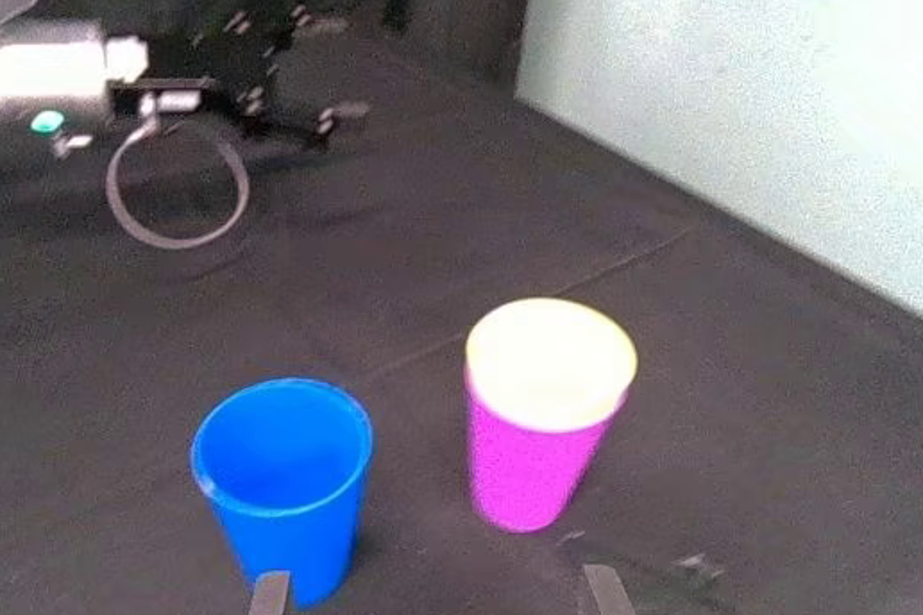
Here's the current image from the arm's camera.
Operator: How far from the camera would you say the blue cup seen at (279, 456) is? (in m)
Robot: In camera coordinates, the blue cup seen at (279, 456) has a depth of 0.299m.
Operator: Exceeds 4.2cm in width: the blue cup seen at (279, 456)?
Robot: Yes
